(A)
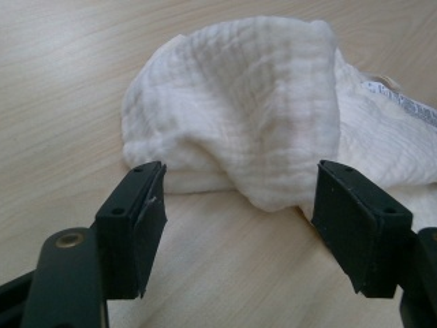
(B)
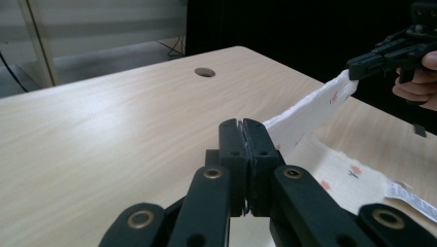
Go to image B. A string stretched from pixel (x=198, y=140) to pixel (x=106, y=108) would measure 15.8cm.
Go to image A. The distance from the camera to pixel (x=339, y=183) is 8.5cm.
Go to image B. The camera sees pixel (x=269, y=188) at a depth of 7.7cm.
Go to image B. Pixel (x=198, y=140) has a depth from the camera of 33.7cm.
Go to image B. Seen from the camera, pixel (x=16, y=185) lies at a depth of 23.4cm.
